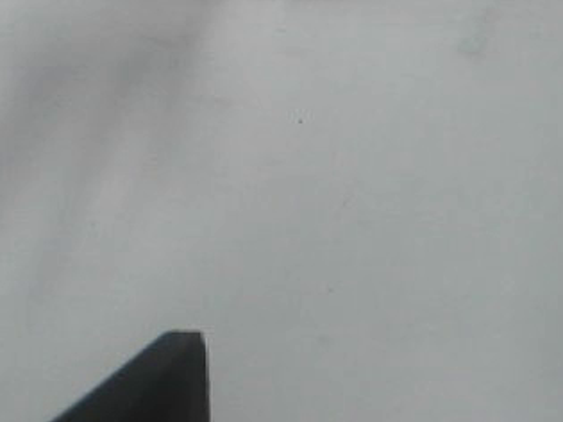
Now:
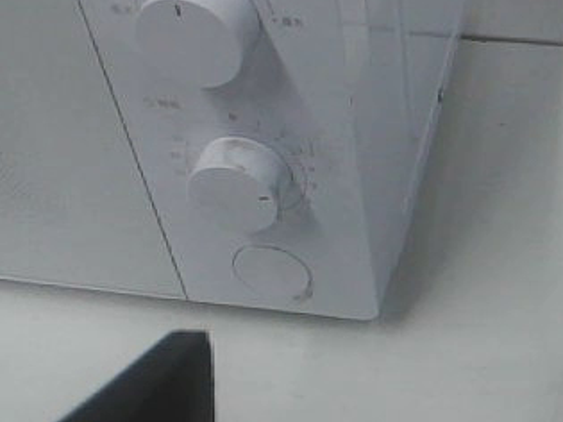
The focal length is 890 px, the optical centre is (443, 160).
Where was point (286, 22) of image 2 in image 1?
out of view
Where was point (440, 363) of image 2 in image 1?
[391, 8]
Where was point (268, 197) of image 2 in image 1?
out of view
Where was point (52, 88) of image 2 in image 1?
out of view
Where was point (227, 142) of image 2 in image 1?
out of view
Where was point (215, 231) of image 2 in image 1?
out of view
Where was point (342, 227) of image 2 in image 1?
out of view
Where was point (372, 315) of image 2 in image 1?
out of view
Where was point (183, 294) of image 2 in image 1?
out of view
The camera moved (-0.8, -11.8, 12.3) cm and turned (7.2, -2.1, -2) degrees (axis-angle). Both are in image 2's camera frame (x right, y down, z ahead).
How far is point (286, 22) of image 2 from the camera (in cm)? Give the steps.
Match in image 1: out of view, so can't triangulate
Estimated depth ≈ 29.9 cm
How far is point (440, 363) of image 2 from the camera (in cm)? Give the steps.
Match in image 1: (391, 8)
Lens distortion: small
With the camera's turn undone = (391, 8) rotated by (-7.2, 2.1, 2) degrees = (428, 120)
Parallax in y = 120 − 363 = -243 px
Pixels from centre = 120 − 160 = -40 px
Depth = (focal length × move down − pixels from centre × move ahead) ÷ parallax = (890 × (-11.8) − (-40) × 12.3) ÷ (-243) = (-10502 − (-492)) ÷ (-243) = -10010 ÷ (-243) = 41.2 cm
